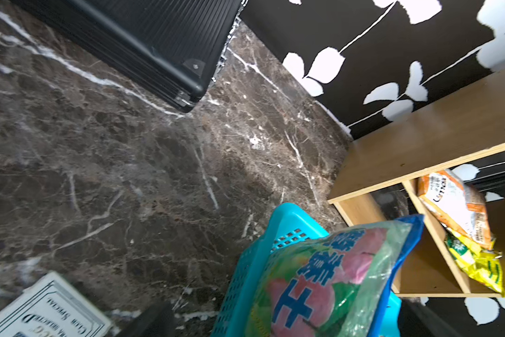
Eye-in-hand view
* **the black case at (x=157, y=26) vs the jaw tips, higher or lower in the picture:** higher
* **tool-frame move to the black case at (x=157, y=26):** left 14.9cm, then up 11.5cm, then forward 25.4cm
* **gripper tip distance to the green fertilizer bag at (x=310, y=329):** 4.2cm
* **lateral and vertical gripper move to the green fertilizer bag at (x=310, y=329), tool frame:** right 1.3cm, then down 3.7cm
